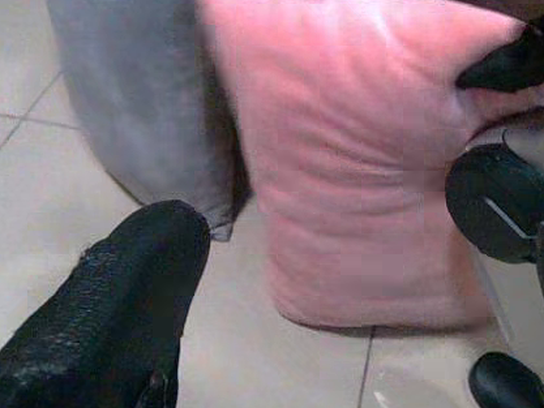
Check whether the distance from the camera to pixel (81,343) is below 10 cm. yep
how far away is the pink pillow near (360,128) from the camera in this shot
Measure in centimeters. 39.6
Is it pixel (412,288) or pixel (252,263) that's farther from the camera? pixel (252,263)
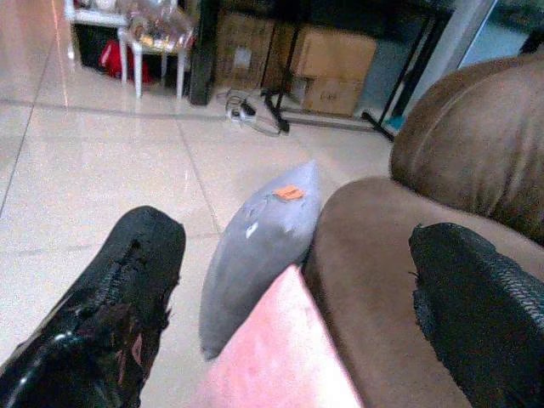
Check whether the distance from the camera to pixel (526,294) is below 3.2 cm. nope
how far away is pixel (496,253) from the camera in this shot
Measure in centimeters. 7.9
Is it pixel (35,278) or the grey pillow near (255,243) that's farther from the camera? pixel (35,278)
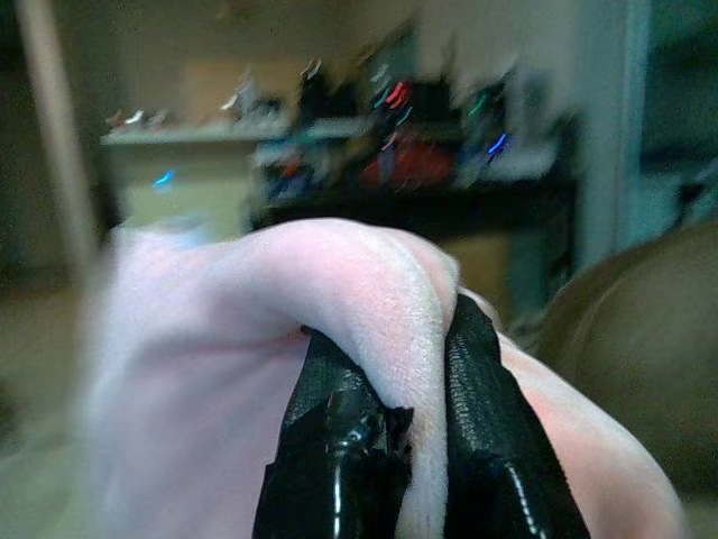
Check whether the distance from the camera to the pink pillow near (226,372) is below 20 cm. yep
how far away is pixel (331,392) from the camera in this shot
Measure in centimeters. 6.3
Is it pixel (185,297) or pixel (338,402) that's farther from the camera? pixel (185,297)
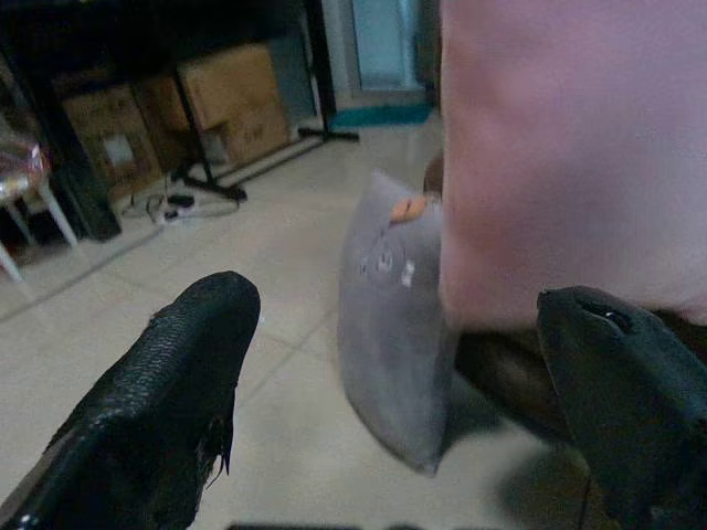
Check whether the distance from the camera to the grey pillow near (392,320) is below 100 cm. yep
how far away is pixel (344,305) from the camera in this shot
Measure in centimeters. 67.2
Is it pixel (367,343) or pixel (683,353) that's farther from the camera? pixel (367,343)
